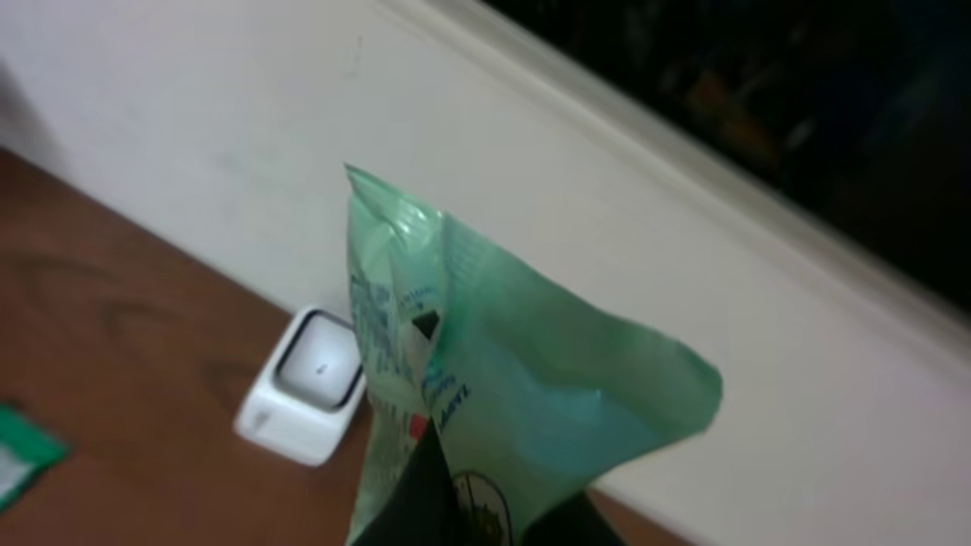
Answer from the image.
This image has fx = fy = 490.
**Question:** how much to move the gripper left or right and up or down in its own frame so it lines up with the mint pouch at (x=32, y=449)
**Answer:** You'd move 0.342 m left and 0.206 m down.

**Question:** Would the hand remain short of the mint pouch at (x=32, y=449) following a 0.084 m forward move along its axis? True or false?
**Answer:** True.

